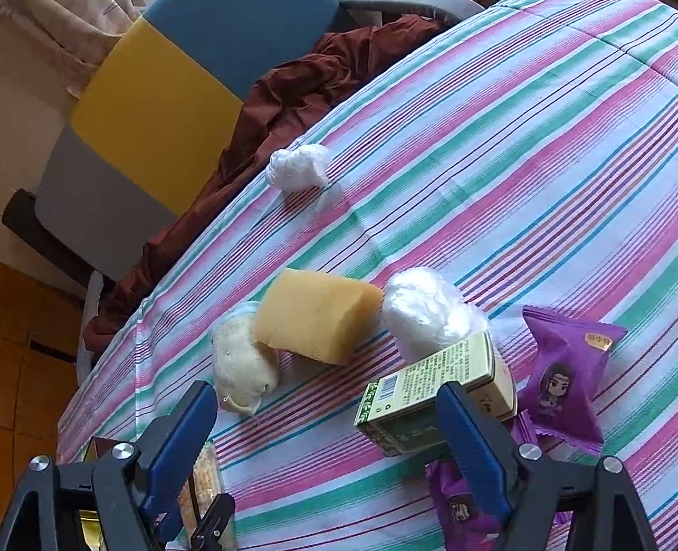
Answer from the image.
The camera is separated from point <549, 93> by 19.5 cm.
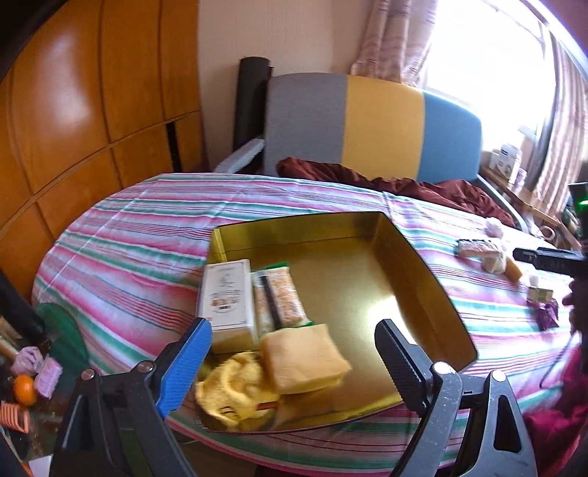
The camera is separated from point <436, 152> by 83.7 cm.
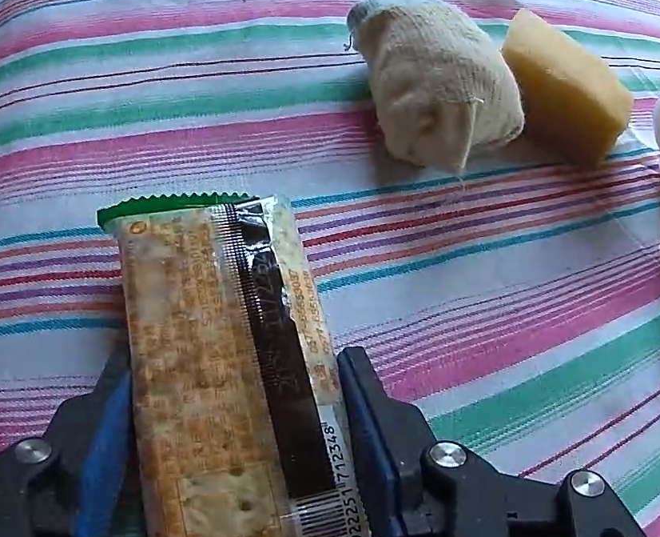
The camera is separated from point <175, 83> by 17.8 cm.
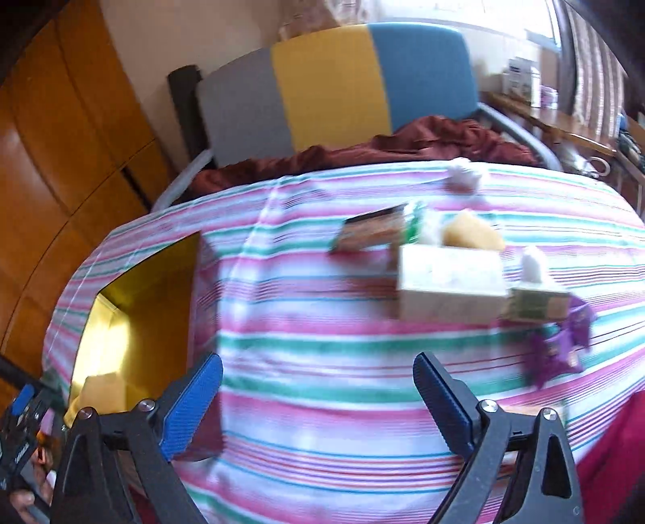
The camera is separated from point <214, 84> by 72.9 cm.
